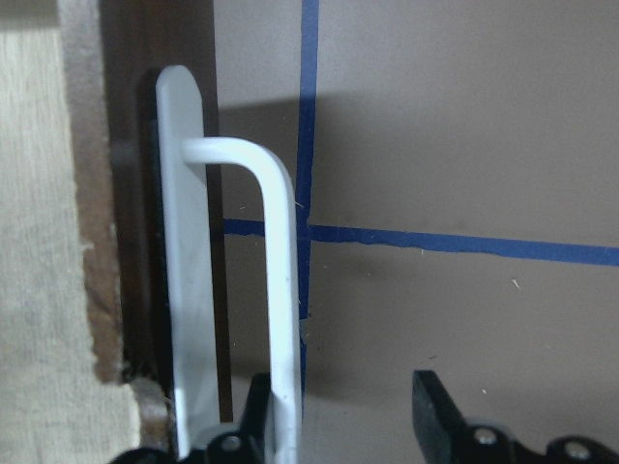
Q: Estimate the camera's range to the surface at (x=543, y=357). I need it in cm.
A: 25
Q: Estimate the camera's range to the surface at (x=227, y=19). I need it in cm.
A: 27
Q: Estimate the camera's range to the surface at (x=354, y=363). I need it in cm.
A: 27
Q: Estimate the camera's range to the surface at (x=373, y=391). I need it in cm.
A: 27
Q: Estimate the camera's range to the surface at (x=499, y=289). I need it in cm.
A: 25
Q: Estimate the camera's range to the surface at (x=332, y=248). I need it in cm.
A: 27
